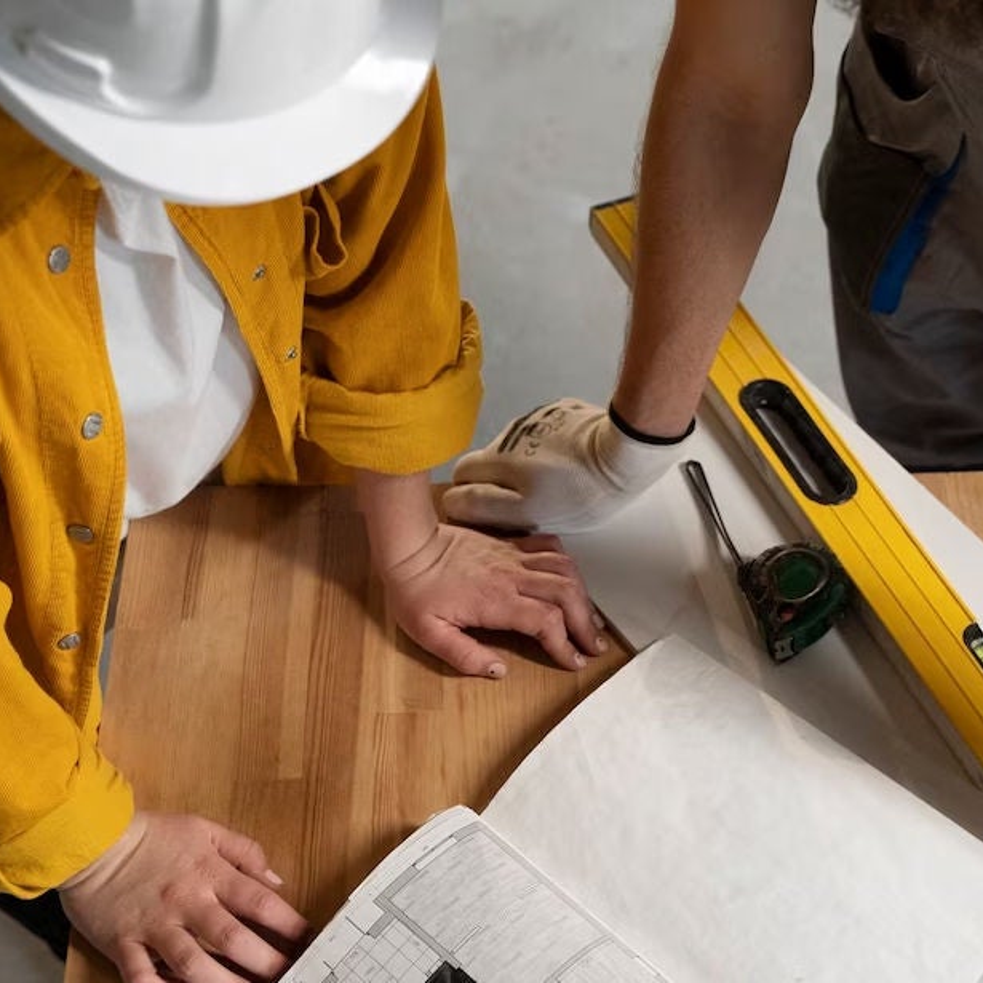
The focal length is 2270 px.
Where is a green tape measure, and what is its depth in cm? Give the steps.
Position in the image: (782, 582)
Endpoints: (681, 465), (825, 633)
Apparent span = sqrt((825 - 681)^2 + (633 - 465)^2) = 221 px
Real span: about 16.0 cm
Distance from the camera = focal length * real span / apparent span = 2270 * 16.0 / 221 = 164.3 cm
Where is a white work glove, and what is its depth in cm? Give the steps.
Position in the image: (557, 470)
Endpoints: (445, 496), (691, 432)
Apparent span = sqrt((691 - 445)^2 + (496 - 432)^2) = 254 px
Real span: about 19.3 cm
Distance from the camera = focal length * real span / apparent span = 2270 * 19.3 / 254 = 172.5 cm
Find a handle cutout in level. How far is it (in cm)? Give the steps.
Position in the image: (798, 441)
Endpoints: (752, 382), (844, 501)
Apparent span = sqrt((844 - 752)^2 + (501 - 382)^2) = 150 px
Real span: about 11.5 cm
Distance from the camera = focal length * real span / apparent span = 2270 * 11.5 / 150 = 174.0 cm
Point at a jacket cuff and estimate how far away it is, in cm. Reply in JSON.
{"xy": [45, 836], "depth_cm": 146.4}
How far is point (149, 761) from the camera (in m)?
1.572
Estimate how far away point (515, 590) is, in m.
1.645
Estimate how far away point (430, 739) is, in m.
1.593
